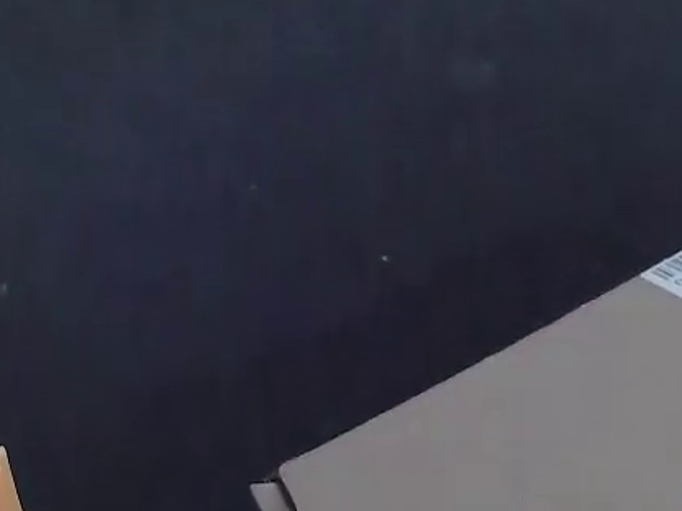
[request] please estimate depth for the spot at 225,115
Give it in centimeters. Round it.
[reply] Approx. 32 centimeters
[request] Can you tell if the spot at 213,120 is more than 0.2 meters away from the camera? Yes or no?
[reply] Yes
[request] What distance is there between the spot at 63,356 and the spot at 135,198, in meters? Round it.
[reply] Approx. 0.06 meters
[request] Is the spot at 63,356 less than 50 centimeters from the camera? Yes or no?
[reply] Yes
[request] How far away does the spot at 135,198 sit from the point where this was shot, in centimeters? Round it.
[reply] Approx. 31 centimeters
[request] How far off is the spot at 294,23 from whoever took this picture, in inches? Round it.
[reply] Approx. 13 inches
